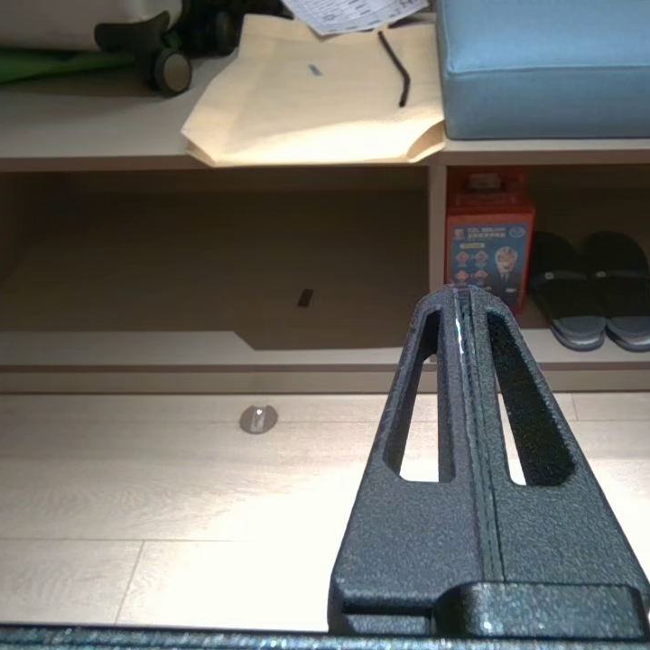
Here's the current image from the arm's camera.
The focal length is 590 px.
For the slipper seen at <557, 281>, the width is 95 millimetres.
